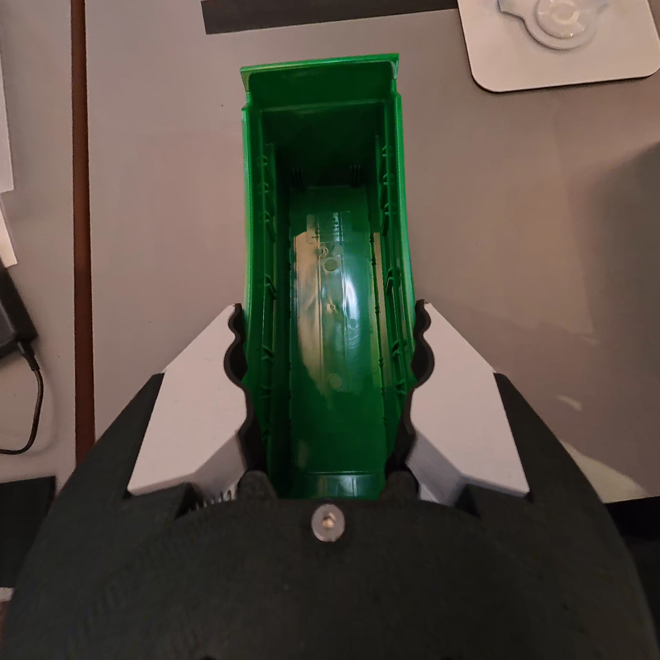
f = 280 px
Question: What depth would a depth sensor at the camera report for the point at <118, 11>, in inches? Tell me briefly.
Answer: Looks like 13.2 inches.

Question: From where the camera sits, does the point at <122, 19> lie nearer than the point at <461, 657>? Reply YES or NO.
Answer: NO

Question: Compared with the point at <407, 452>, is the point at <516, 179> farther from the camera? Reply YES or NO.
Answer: YES

